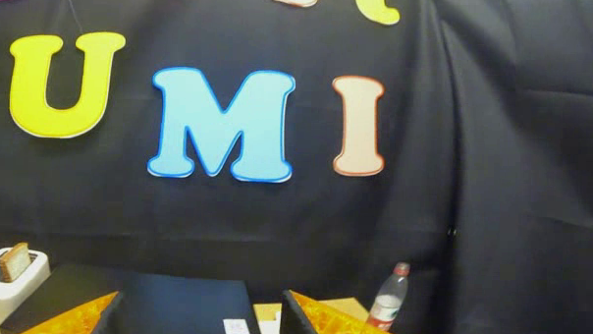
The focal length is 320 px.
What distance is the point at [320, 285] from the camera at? ~85.3 cm
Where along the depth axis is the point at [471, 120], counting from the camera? ~89.6 cm
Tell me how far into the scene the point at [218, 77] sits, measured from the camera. ~71.0 cm
